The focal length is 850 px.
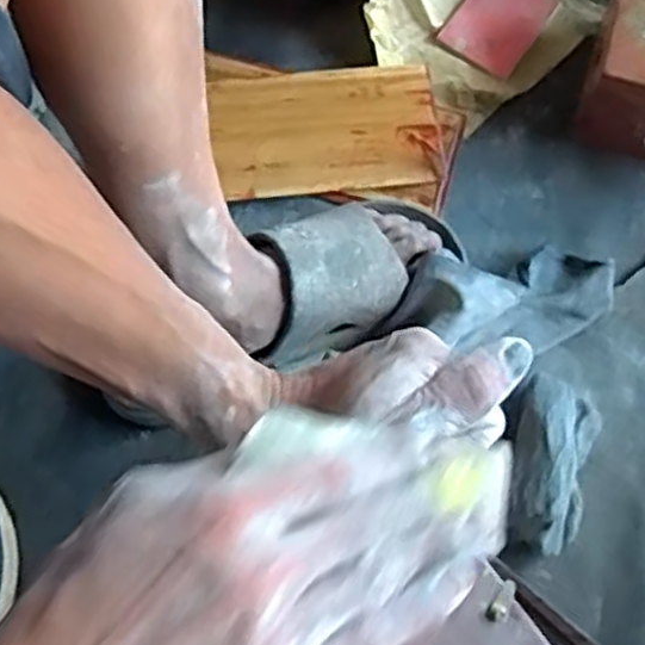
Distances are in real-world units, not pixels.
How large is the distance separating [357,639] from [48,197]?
195 mm

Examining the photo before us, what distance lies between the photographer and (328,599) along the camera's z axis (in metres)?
0.31

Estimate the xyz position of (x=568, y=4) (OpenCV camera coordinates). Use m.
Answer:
(0.224, -0.290, 0.729)

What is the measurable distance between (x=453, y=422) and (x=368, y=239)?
28.4 centimetres

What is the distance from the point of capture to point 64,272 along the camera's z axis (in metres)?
0.33

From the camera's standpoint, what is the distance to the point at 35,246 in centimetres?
32.5

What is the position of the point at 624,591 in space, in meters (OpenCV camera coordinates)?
(0.196, 0.168, 0.593)

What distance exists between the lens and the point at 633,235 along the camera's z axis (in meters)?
0.67

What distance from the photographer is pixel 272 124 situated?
2.267 ft

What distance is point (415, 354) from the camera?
36.5cm

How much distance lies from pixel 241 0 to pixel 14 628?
23.62 inches

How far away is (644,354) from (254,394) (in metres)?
0.38

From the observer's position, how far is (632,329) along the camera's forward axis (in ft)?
2.13

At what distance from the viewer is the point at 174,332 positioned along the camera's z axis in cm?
35.3

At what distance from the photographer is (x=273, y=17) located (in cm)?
73.6

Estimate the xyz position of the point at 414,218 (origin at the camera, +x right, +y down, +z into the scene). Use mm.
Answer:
(72, -83, 659)

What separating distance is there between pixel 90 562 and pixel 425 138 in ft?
1.58

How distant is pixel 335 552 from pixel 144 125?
0.26m
